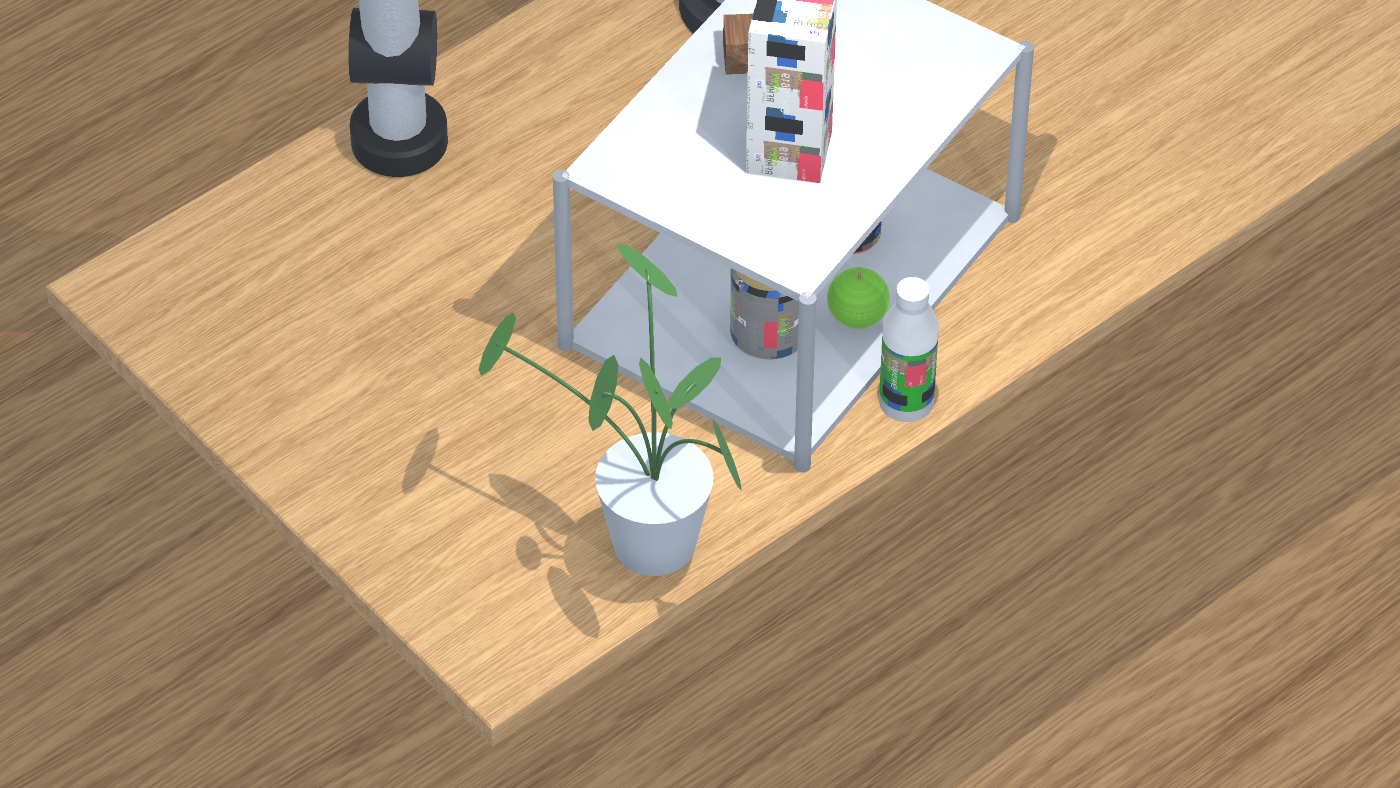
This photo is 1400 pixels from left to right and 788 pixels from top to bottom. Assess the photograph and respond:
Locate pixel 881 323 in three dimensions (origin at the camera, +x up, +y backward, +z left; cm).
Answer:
(6.7, -443.8, -17.4)

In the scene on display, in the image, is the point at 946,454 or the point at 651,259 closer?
the point at 651,259

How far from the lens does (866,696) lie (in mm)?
4964

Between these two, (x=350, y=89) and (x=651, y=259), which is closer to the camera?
(x=651, y=259)

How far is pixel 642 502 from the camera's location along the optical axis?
13.728 feet

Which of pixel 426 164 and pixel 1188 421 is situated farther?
pixel 1188 421

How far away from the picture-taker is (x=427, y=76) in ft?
14.68

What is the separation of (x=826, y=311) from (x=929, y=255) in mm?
124

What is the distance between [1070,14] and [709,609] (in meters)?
0.79

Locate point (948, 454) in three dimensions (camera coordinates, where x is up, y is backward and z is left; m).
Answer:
(-0.068, -5.180, -0.277)

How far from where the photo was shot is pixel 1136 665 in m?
4.99

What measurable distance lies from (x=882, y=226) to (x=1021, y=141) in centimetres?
16.8

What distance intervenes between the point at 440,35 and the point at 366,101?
1.02 metres

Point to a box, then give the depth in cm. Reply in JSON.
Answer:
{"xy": [790, 88], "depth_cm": 415.8}

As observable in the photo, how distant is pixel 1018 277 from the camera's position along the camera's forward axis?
4.49 metres

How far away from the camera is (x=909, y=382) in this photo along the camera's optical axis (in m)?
4.33

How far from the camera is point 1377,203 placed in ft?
17.81

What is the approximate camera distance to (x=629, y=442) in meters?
4.19
